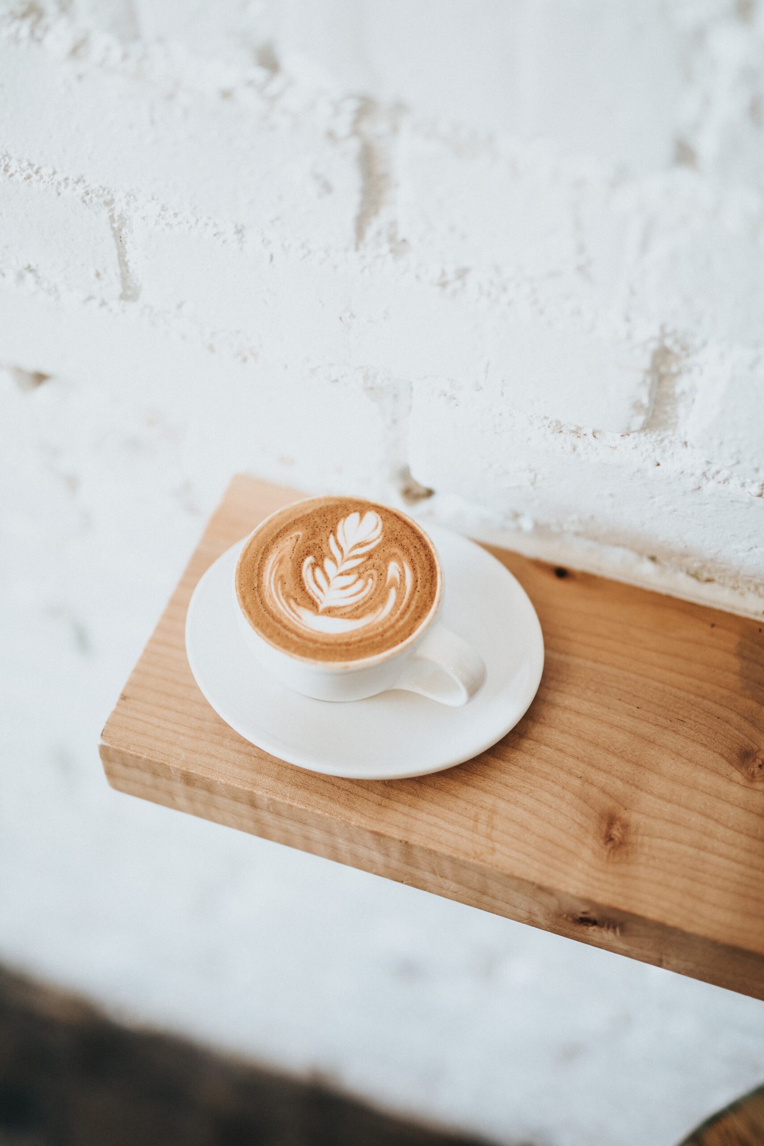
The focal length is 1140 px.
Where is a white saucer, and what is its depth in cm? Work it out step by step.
Pixel: (385, 715)
Edge pixels: (203, 691), (543, 664)
Size in the image = √((543 - 203)² + (691 - 664)²) = 341 px
True size ≈ 15.0 cm
Distance = focal length × true size / size in the image = 1140 × 15.0 / 341 = 50.1 cm
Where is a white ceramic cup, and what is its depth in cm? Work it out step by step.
Pixel: (380, 672)
Edge pixels: (252, 651), (484, 669)
Size in the image = √((484 - 252)² + (669 - 651)²) = 233 px
True size ≈ 9.8 cm
Distance = focal length × true size / size in the image = 1140 × 9.8 / 233 = 47.9 cm
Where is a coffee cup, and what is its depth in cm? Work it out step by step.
Pixel: (349, 604)
Edge pixels: (249, 537), (478, 686)
Size in the image = √((478 - 249)² + (686 - 537)²) = 273 px
True size ≈ 11.7 cm
Distance = focal length × true size / size in the image = 1140 × 11.7 / 273 = 48.9 cm
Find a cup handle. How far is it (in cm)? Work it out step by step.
Pixel: (443, 668)
Edge pixels: (406, 666), (484, 672)
Size in the image = √((484 - 406)² + (672 - 666)²) = 78 px
True size ≈ 3.3 cm
Distance = focal length × true size / size in the image = 1140 × 3.3 / 78 = 48.2 cm
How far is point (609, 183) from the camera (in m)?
0.410
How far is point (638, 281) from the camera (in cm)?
43.4
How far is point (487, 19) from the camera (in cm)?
38.5
